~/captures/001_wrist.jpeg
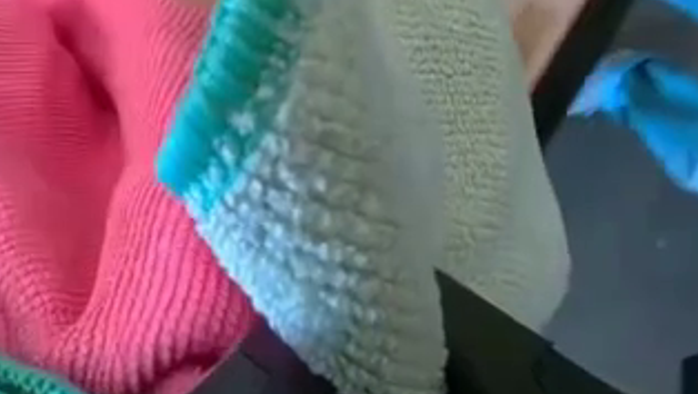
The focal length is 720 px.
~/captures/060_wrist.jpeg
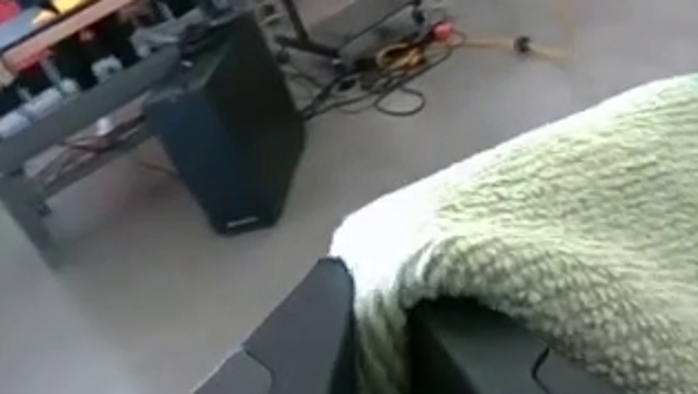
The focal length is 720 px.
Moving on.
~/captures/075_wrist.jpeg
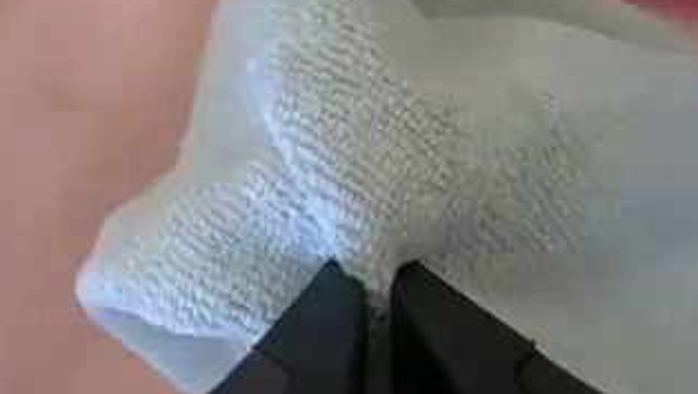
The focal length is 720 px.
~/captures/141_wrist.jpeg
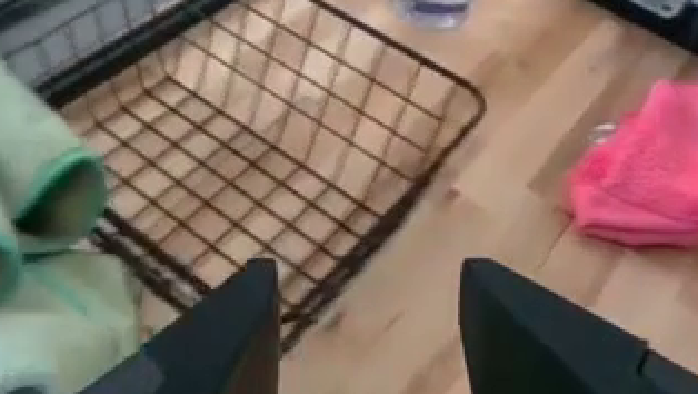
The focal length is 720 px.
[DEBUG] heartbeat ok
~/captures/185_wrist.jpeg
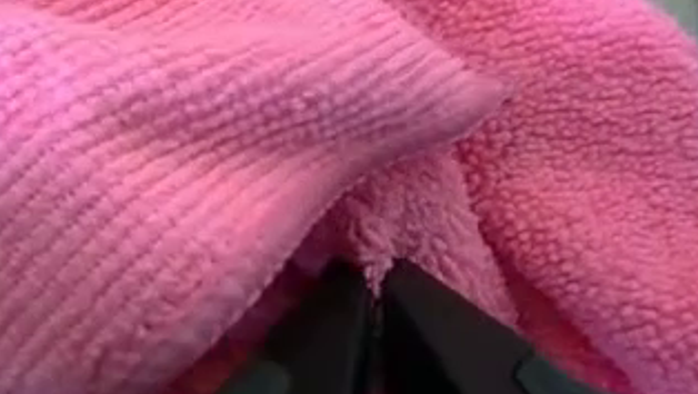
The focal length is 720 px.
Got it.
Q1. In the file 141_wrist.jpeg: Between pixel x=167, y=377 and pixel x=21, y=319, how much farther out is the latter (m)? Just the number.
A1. 0.21

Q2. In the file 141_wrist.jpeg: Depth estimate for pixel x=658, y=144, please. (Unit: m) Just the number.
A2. 0.58

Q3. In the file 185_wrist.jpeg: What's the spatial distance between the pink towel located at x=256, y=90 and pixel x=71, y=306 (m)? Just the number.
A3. 0.03

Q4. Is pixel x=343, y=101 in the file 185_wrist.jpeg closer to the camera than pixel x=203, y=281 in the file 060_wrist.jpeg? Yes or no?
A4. Yes.

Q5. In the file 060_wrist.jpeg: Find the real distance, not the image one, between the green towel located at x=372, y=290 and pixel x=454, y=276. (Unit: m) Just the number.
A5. 0.01

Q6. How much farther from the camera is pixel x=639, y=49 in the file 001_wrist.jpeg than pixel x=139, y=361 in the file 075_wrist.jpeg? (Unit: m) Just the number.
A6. 0.95

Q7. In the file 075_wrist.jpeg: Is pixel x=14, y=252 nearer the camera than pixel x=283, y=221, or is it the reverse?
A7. pixel x=283, y=221

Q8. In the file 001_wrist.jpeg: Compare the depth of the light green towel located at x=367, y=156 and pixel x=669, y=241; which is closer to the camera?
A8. light green towel located at x=367, y=156

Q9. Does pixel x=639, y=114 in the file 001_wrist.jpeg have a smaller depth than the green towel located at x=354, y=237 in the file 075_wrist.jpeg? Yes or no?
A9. No.

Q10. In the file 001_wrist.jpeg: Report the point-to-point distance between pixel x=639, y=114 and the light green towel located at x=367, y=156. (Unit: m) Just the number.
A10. 1.11

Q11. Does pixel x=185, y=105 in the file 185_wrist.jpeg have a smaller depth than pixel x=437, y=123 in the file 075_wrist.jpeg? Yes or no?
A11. Yes.

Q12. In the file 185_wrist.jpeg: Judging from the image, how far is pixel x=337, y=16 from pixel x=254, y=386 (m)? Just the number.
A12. 0.04

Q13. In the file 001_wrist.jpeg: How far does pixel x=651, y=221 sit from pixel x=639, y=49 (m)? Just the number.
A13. 0.33

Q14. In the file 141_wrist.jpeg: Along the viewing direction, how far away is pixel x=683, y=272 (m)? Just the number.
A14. 0.55

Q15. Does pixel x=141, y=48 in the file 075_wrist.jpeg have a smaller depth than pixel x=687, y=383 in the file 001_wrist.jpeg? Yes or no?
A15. Yes.

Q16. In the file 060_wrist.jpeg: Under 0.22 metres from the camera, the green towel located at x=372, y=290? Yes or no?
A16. Yes.

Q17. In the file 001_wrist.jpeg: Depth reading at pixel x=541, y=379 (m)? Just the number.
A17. 0.07

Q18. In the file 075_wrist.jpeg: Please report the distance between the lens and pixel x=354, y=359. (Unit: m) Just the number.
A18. 0.07

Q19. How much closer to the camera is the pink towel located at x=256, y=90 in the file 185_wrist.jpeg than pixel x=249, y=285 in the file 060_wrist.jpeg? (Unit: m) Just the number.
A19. 2.25

